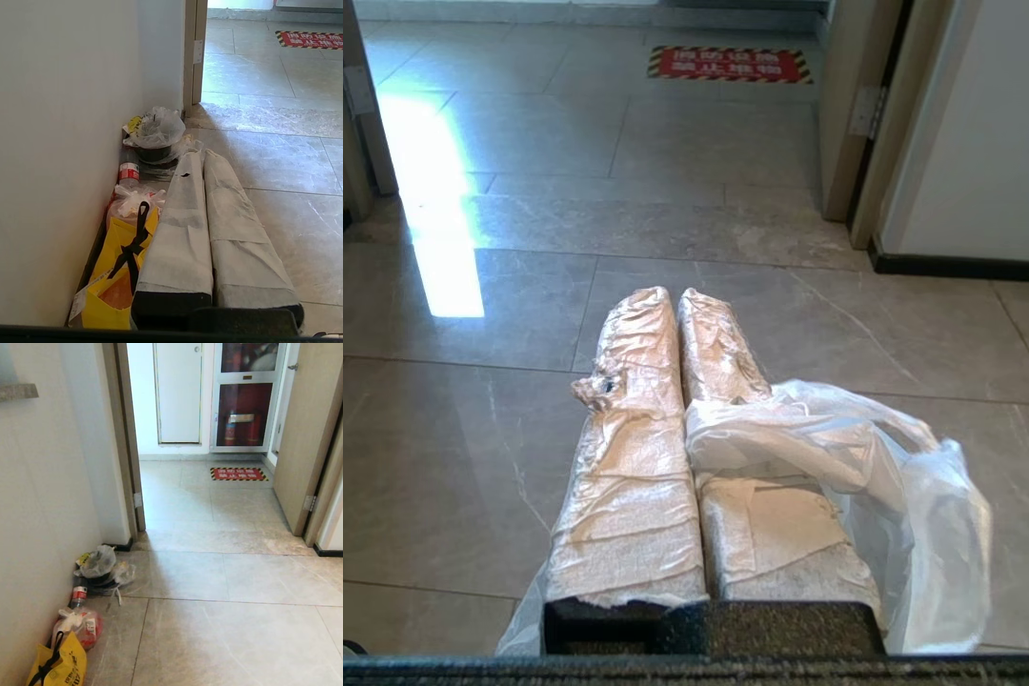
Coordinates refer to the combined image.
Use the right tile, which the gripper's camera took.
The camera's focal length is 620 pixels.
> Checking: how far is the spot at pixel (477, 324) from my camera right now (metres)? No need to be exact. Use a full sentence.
The z-distance from the camera to the spot at pixel (477, 324) is 1.15 m.
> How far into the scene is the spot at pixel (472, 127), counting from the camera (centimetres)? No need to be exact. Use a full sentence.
Relative to the camera, the spot at pixel (472, 127) sits at a depth of 187 cm.
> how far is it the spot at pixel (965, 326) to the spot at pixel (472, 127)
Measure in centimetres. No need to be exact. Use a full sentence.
The distance of the spot at pixel (965, 326) from the spot at pixel (472, 127) is about 151 cm.
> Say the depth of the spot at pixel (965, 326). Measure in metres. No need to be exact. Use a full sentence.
The estimated depth of the spot at pixel (965, 326) from the camera is 1.26 m.
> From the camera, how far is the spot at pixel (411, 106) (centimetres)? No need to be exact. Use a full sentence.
In camera coordinates, the spot at pixel (411, 106) has a depth of 199 cm.
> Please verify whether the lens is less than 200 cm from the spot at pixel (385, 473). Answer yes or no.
Yes
